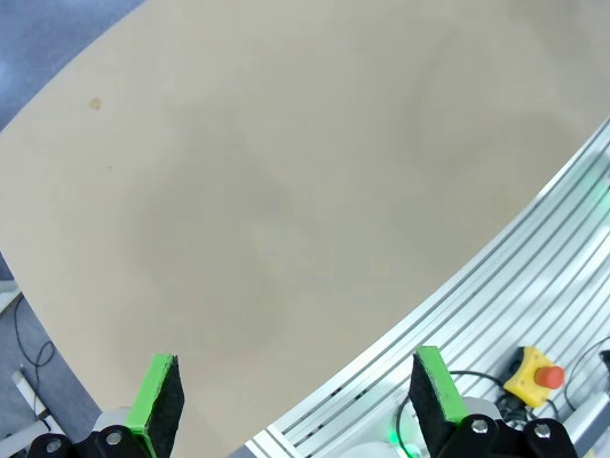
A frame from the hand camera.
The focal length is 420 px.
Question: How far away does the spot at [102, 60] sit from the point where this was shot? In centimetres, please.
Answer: 53.8 centimeters

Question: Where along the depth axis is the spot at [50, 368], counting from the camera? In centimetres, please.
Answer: 132.3 centimeters

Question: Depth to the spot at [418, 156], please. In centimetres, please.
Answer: 52.0 centimeters

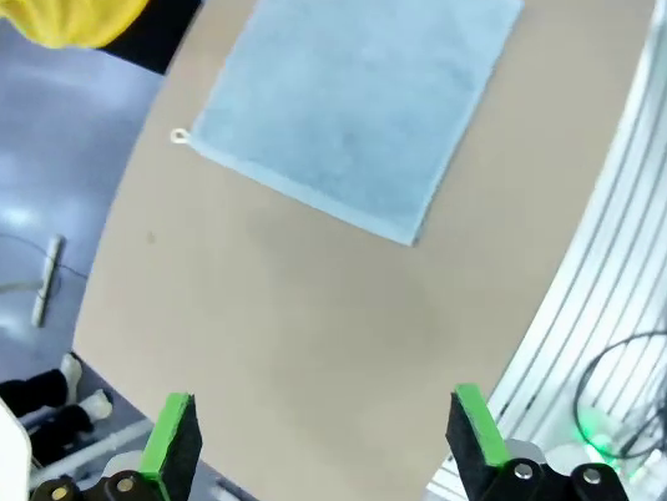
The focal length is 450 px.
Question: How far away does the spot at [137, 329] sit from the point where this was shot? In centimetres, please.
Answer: 63.5 centimeters

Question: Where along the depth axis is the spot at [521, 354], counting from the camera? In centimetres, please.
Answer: 59.3 centimeters

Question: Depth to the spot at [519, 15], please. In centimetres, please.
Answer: 46.6 centimeters

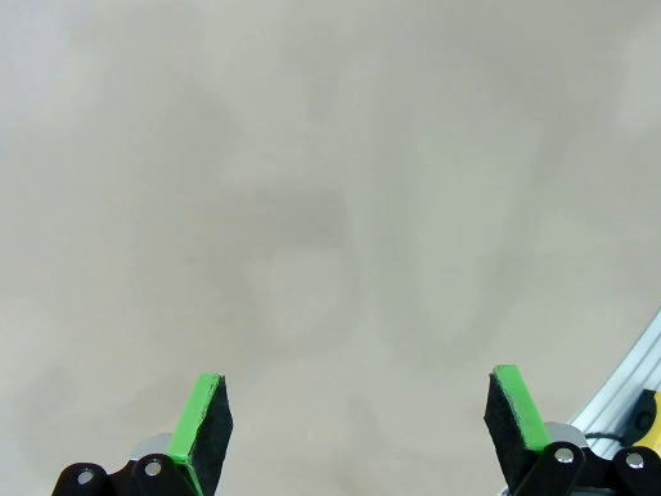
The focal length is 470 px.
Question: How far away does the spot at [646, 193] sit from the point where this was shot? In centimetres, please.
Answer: 29.1 centimeters

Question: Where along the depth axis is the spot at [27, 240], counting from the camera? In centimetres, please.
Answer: 24.0 centimeters

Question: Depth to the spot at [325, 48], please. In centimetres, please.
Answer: 25.3 centimeters

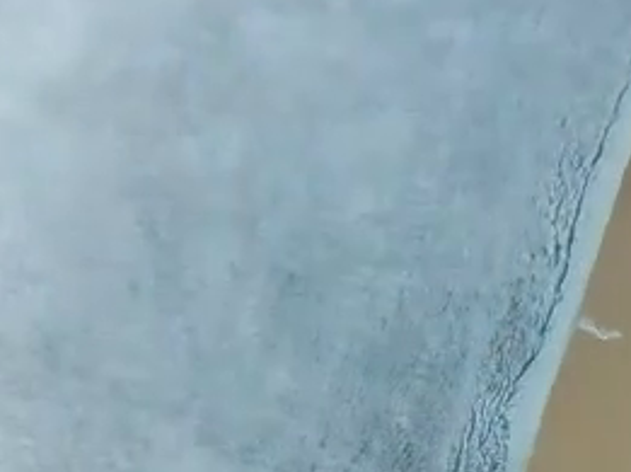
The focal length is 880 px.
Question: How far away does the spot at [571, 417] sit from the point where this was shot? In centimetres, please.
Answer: 27.4 centimeters

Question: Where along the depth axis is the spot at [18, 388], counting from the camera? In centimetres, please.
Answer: 32.1 centimeters

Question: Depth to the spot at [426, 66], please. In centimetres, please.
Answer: 28.1 centimeters

